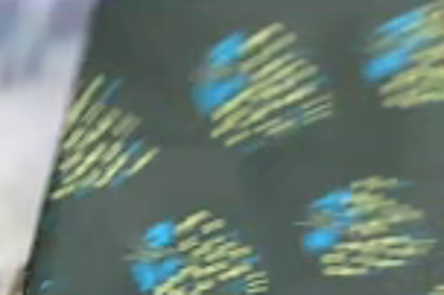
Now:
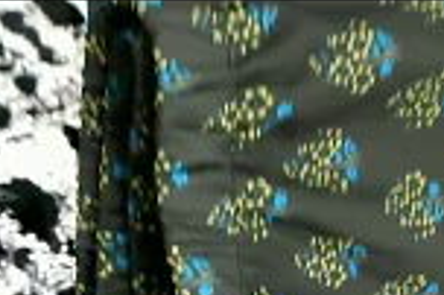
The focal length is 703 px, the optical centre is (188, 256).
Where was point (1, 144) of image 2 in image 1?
out of view
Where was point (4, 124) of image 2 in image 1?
out of view
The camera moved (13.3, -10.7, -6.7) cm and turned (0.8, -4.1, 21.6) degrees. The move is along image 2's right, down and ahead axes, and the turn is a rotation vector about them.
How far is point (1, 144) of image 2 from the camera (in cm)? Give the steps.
Same point in image 1: out of view, so can't triangulate
Depth ≈ 26.2 cm
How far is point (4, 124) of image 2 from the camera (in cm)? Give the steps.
Same point in image 1: out of view, so can't triangulate
Depth ≈ 26.1 cm
